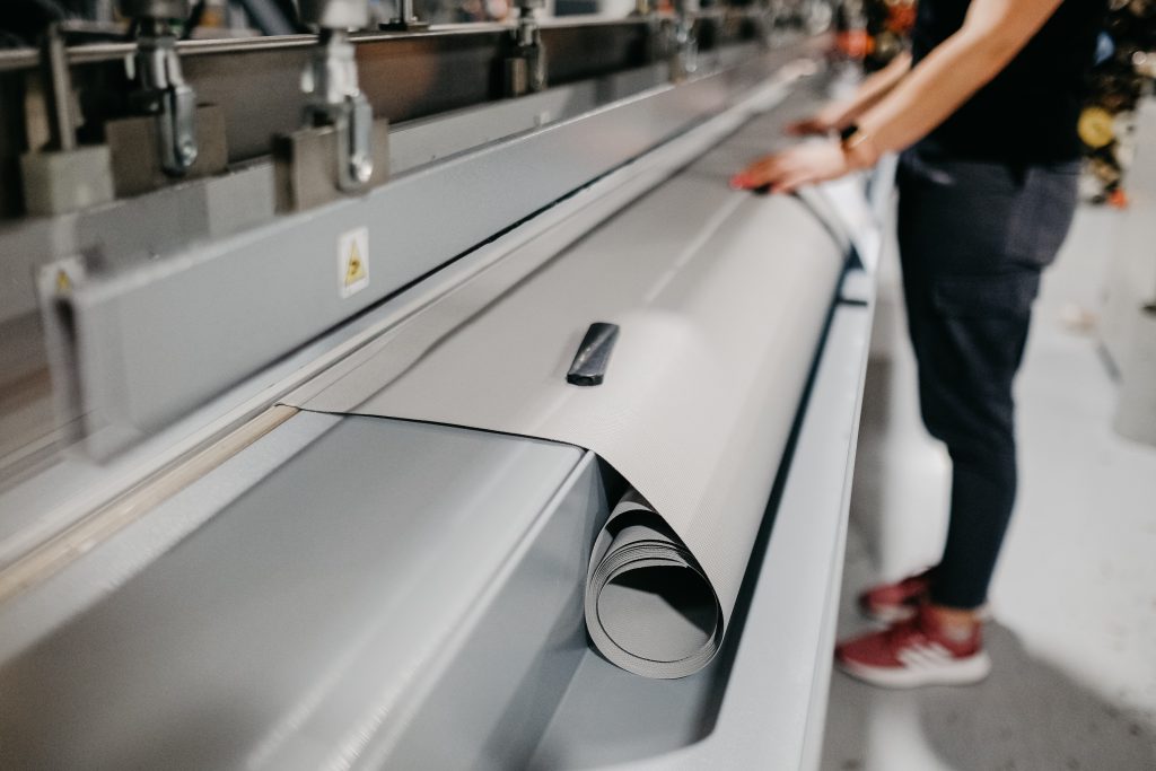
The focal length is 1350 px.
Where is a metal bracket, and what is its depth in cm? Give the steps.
Position in the image: (61, 154)
Edges: (52, 25), (66, 211)
Span in pixels = √((66 − 52)² + (211 − 25)²) = 187 px
Real span ≈ 18.2 cm
Depth = focal length × real span ÷ span in pixels = 1350 × 18.2 ÷ 187 = 131.4 cm
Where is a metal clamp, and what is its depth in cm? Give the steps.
Position in the image: (341, 106)
Edges: (323, 29), (359, 189)
Span in pixels = √((359 − 323)² + (189 − 29)²) = 164 px
Real span ≈ 17.1 cm
Depth = focal length × real span ÷ span in pixels = 1350 × 17.1 ÷ 164 = 140.8 cm
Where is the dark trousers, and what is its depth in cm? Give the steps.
Position in the image: (974, 331)
Edges: (964, 605), (981, 164)
Span in pixels = √((981 − 964)² + (605 − 164)²) = 441 px
Real span ≈ 80.1 cm
Depth = focal length × real span ÷ span in pixels = 1350 × 80.1 ÷ 441 = 245.2 cm
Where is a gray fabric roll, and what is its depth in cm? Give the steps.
Position in the image: (653, 395)
Edges: (606, 655), (666, 183)
Span in pixels = √((666 − 606)² + (655 − 183)²) = 476 px
Real span ≈ 63.1 cm
Depth = focal length × real span ÷ span in pixels = 1350 × 63.1 ÷ 476 = 179.0 cm
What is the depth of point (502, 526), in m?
1.450
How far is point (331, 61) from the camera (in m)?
1.401
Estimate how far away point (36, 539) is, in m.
1.386
